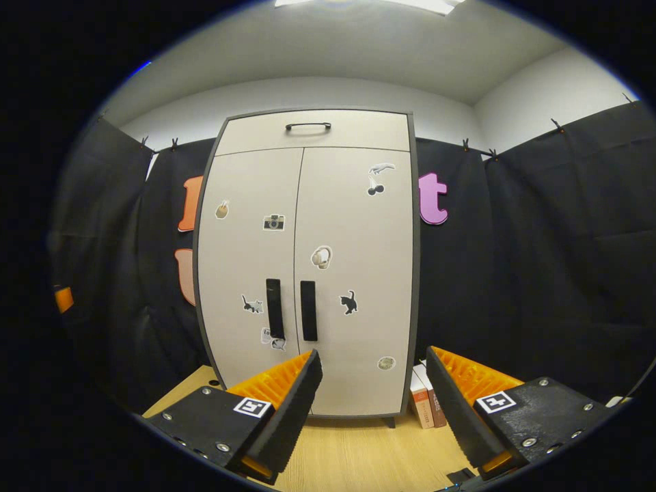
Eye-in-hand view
viewer distance to the shoe cabinet at (307, 260) (cm): 51.2
viewer distance to the point at (345, 251) (cm): 49.3
viewer distance to the point at (224, 158) (cm): 54.2
viewer distance to the point at (354, 186) (cm): 50.1
